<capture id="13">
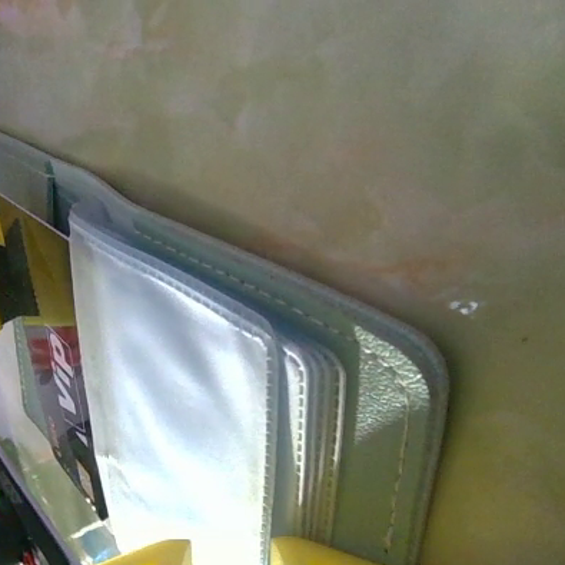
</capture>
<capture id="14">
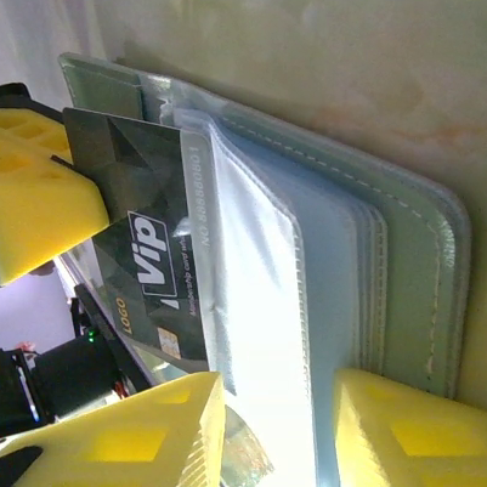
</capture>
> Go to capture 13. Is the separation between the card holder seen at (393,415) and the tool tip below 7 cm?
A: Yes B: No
A
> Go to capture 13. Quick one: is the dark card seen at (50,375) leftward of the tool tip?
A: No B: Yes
B
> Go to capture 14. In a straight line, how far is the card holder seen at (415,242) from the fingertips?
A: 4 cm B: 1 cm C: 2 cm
A
